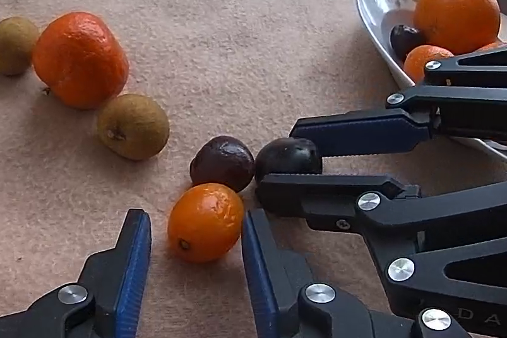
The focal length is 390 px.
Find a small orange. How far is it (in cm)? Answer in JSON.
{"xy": [205, 220], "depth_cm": 11.8}
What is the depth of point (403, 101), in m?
0.137
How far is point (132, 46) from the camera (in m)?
0.193
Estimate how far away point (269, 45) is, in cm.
21.5
